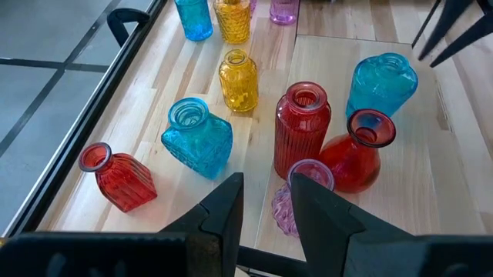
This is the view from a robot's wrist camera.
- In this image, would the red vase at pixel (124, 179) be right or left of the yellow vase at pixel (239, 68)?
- Left.
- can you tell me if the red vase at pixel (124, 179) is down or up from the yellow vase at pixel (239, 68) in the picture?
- Down.
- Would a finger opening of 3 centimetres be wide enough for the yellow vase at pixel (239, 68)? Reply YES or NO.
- NO.
